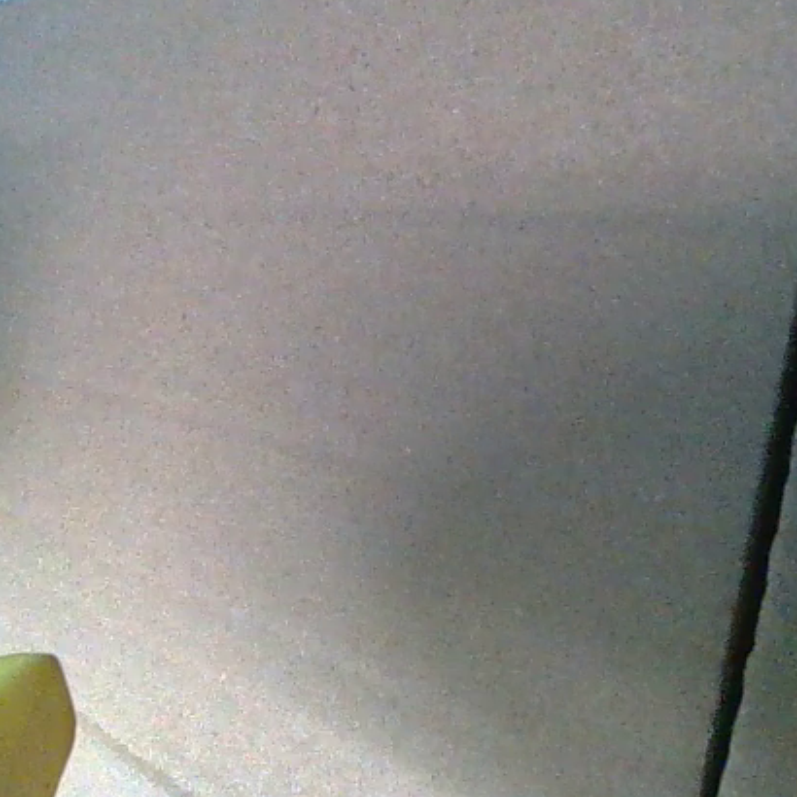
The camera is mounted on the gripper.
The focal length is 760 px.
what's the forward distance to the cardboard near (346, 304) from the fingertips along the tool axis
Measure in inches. 4 inches
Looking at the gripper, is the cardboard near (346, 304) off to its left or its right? Left
